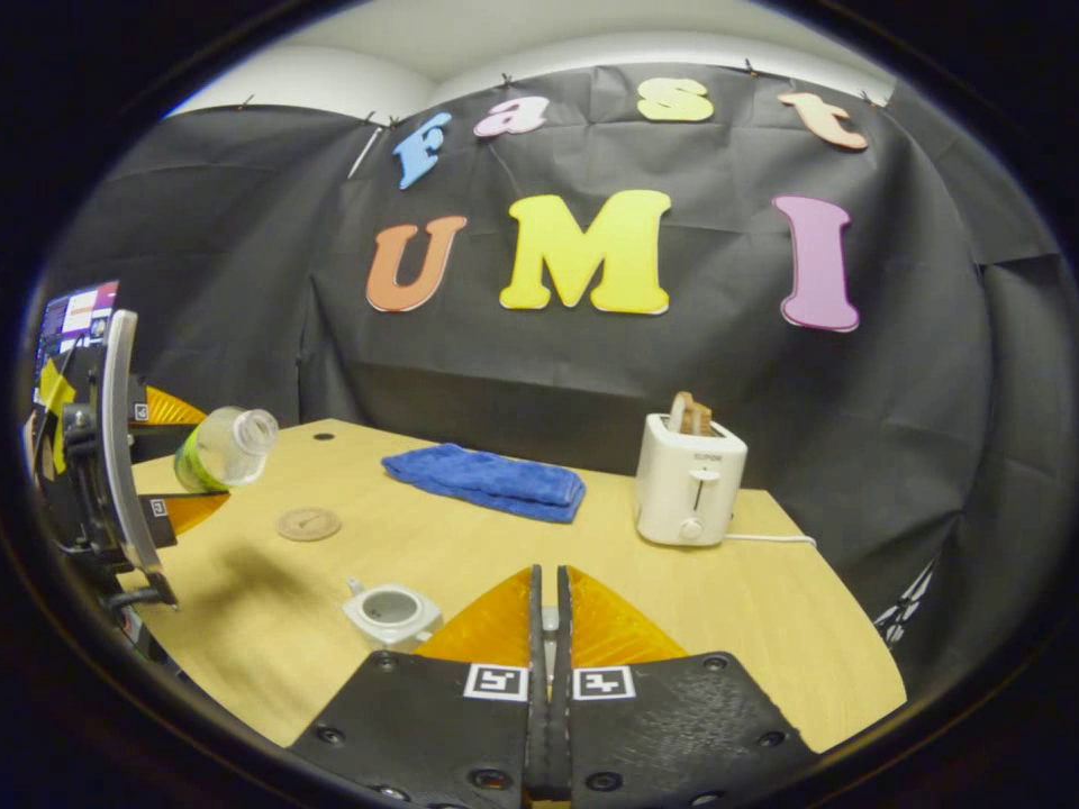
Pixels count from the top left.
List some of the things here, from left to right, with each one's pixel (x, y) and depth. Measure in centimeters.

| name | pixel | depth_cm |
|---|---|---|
| round wooden coaster | [305, 524] | 35.5 |
| orange letter | [383, 291] | 83.1 |
| blue towel | [534, 490] | 54.0 |
| yellow letter | [623, 236] | 60.3 |
| white toaster | [687, 485] | 40.5 |
| pink letter | [817, 299] | 44.6 |

